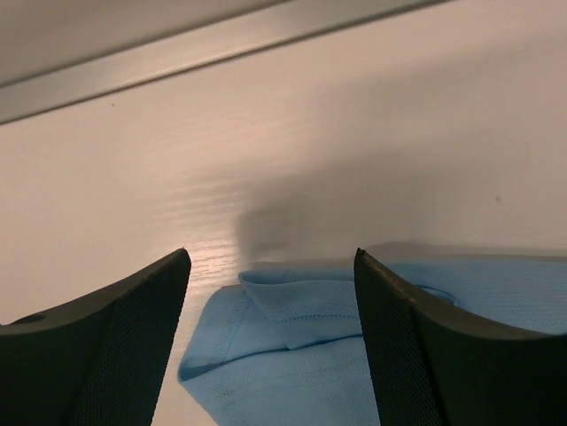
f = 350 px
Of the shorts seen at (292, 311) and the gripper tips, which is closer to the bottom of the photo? the shorts seen at (292, 311)
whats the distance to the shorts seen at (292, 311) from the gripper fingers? 5.7 cm
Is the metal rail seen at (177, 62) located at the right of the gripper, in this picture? nope
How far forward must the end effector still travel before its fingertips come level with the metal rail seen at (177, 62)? 10.9 cm
